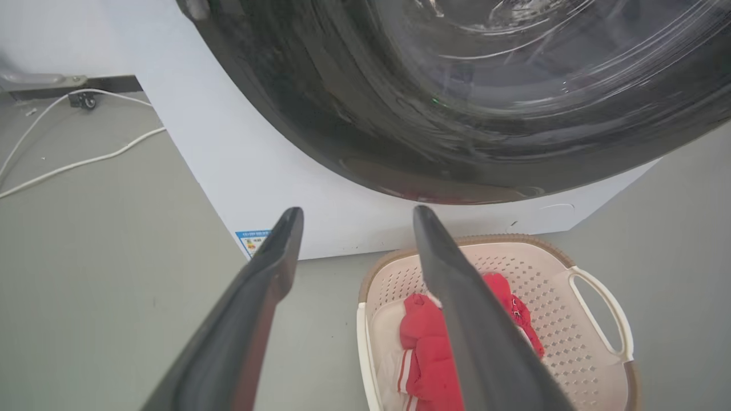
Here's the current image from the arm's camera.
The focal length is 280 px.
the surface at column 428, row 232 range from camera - 89 mm.
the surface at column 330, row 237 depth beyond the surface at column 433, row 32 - 222 mm.
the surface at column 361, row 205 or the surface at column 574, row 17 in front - The surface at column 574, row 17.
